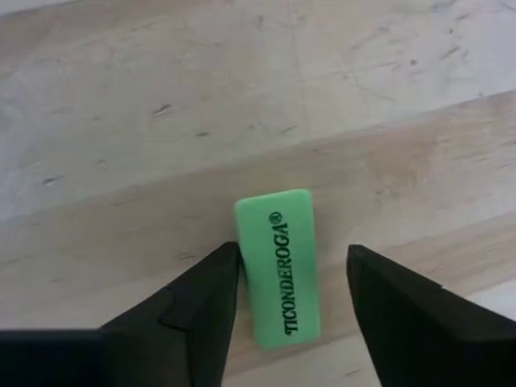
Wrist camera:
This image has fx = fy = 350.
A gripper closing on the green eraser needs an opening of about 2.1 centimetres.
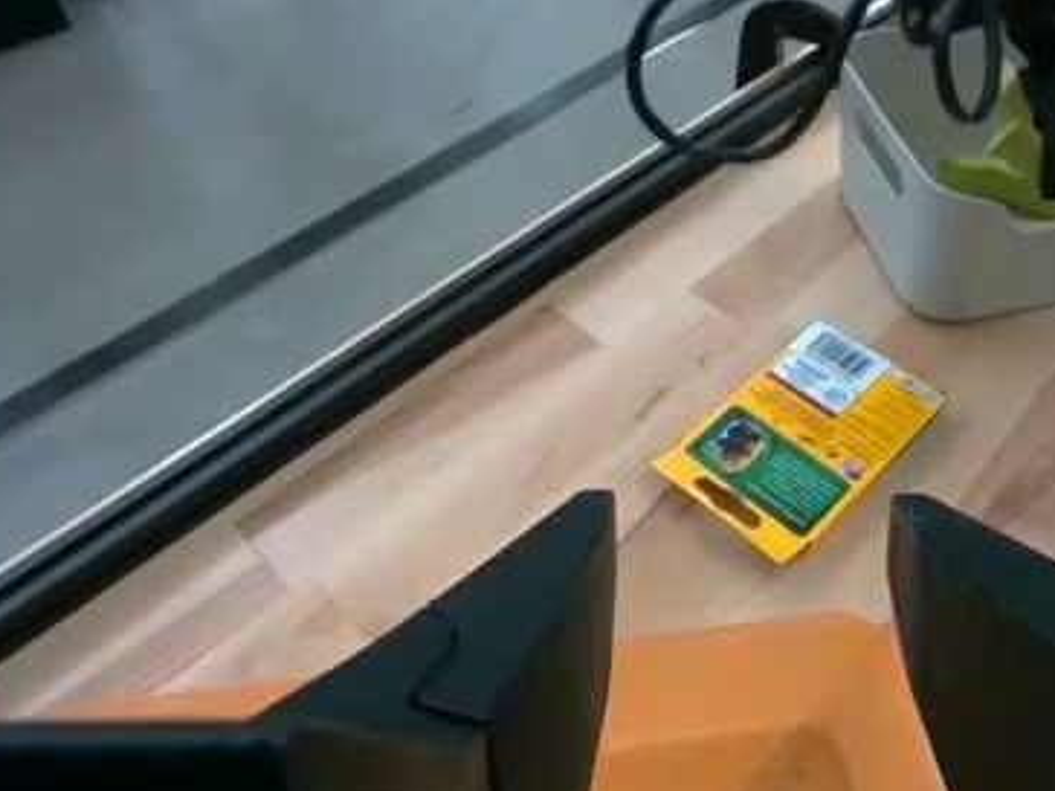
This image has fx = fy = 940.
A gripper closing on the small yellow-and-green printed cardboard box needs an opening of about 6.9 centimetres.
